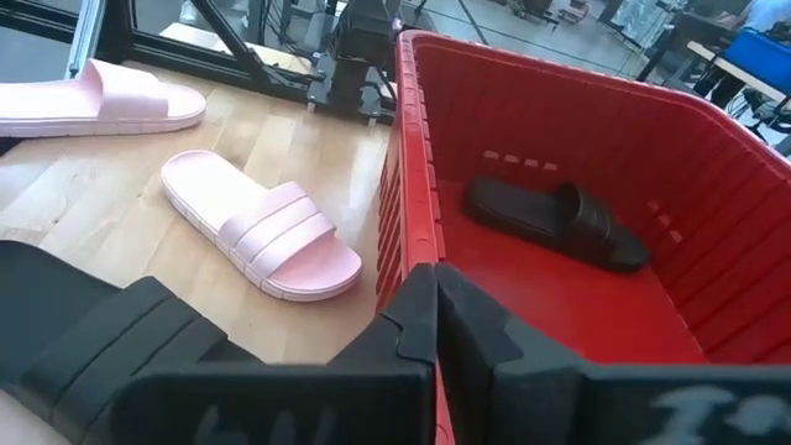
### On which side should I place a label so it sits over the black slide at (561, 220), left or right?
right

### To hold on to the black slide with a single half-width crop, which side should I cut away, left or right?
left

### Of the two sideways gaps around the bin at (534, 122), is the gap to the left border the larger one?
yes

